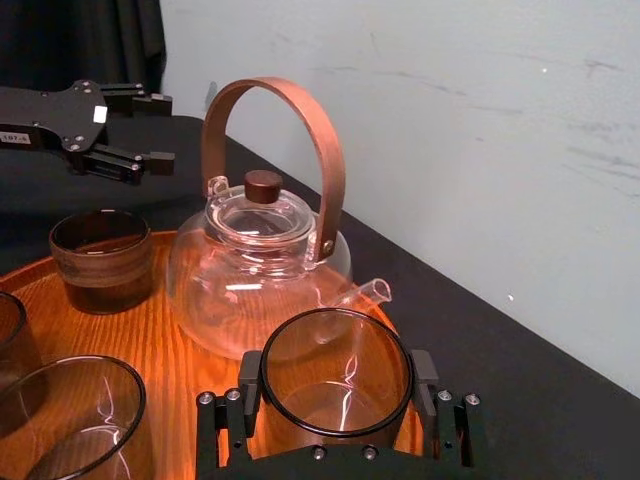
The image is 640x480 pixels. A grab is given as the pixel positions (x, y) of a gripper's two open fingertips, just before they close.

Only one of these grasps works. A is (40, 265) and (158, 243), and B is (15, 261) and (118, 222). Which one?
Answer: A

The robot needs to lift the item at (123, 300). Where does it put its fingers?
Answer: [[41, 272], [165, 252]]

